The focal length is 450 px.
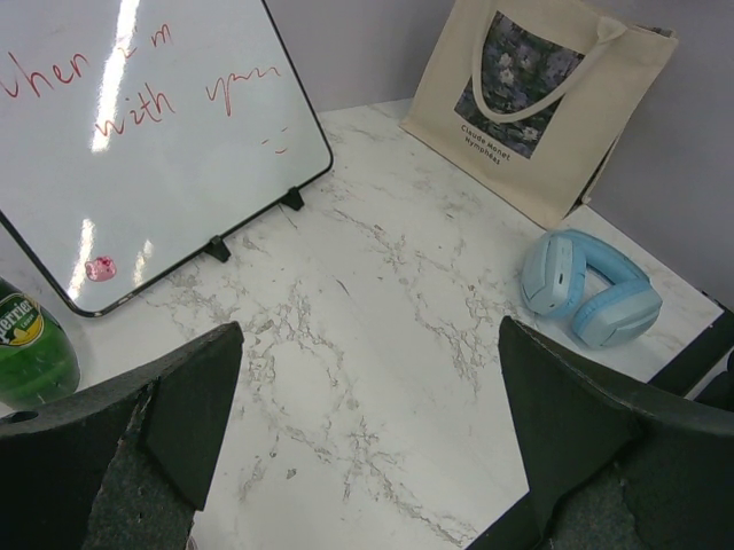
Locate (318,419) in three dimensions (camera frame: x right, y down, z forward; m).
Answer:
(-0.056, 0.145, 0.454)

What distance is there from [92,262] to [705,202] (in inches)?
34.88

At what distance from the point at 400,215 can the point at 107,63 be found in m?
0.42

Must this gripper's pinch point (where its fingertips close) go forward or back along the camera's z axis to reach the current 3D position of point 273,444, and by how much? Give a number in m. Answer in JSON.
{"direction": "forward", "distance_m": 0.281}

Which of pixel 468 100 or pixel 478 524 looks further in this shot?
pixel 468 100

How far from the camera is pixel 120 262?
47.9 cm

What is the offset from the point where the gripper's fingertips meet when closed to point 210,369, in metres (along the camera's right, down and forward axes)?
(-0.042, 0.006, -0.028)

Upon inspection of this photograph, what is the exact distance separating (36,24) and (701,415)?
0.58 m

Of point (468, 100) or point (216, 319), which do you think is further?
point (468, 100)

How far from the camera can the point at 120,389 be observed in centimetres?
9.0

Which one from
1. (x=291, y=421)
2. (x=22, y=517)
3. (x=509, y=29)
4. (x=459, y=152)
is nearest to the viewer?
(x=22, y=517)

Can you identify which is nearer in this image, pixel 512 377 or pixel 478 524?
pixel 512 377

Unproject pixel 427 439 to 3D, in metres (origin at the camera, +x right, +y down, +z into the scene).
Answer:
(0.055, 0.168, 0.462)

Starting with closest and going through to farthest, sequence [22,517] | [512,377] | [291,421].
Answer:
[22,517] → [512,377] → [291,421]

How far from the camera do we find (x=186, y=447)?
10.5 cm

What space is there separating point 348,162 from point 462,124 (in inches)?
8.48

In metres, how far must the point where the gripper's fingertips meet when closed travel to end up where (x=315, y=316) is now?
0.40

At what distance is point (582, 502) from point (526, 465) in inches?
1.34

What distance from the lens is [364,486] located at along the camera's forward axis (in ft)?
1.38

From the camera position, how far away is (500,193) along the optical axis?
78.2cm

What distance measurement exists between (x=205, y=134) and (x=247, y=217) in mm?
112

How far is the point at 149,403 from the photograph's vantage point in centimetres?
8.9

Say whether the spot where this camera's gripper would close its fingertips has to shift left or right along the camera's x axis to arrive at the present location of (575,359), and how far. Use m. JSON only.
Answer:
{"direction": "right", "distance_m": 0.049}

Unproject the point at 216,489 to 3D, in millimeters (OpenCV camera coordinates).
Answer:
(-139, 188, 394)

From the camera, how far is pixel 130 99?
19.22 inches

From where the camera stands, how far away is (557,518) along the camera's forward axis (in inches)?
3.99

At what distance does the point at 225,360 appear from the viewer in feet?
0.43
